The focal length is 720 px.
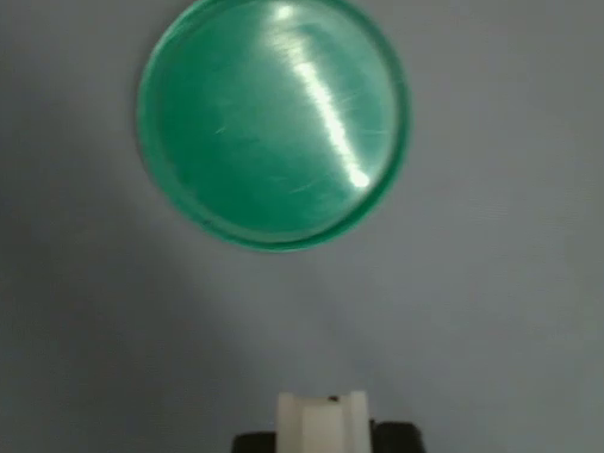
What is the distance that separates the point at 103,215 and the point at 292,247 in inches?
2.53

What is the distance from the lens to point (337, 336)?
0.830 feet

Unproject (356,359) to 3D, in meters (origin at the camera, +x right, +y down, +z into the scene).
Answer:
(0.019, 0.046, 0.254)

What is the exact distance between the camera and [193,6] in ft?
0.764

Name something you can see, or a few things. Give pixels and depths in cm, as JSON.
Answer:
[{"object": "white terminal", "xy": [324, 435], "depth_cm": 10.7}, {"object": "green lid", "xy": [271, 115], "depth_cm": 24.0}]

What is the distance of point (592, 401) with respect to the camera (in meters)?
0.263

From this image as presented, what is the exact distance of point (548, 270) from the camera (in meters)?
0.256

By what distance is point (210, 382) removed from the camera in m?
0.251

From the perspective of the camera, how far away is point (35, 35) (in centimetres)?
23.4

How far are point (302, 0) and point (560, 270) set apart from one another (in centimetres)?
12.9

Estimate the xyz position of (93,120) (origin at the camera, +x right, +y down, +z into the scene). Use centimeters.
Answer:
(-6.9, -3.5, 23.9)

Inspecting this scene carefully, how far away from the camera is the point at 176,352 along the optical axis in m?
0.249

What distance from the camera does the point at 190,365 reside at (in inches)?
9.86

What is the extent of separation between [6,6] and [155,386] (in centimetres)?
13.4

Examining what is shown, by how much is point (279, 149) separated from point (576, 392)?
0.137 m
